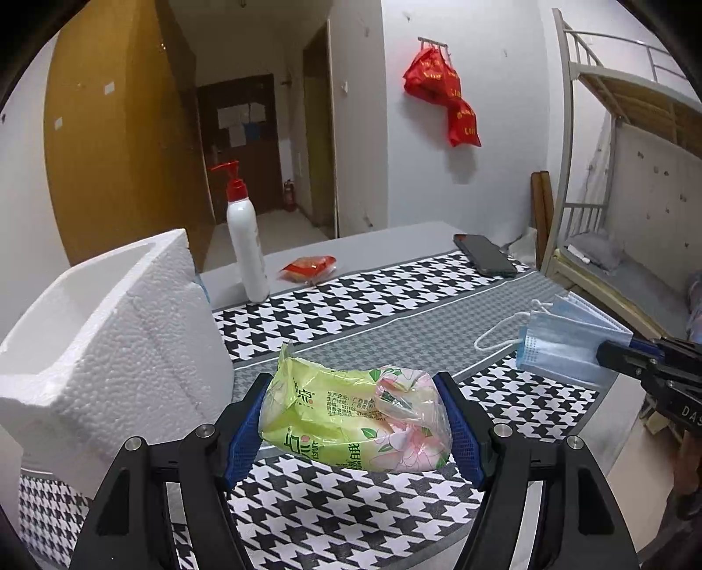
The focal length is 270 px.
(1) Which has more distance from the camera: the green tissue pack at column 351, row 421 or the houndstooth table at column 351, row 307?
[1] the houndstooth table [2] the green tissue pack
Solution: [1]
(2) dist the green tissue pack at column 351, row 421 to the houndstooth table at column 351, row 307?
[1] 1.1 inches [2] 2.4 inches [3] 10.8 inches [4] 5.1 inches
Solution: [3]
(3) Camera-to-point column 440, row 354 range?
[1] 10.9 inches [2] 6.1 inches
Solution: [1]
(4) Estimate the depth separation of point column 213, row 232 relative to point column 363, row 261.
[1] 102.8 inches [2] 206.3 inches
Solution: [1]
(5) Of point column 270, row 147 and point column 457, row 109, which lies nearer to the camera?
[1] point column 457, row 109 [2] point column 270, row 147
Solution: [1]
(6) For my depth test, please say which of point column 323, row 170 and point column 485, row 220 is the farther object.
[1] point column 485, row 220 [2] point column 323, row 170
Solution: [2]
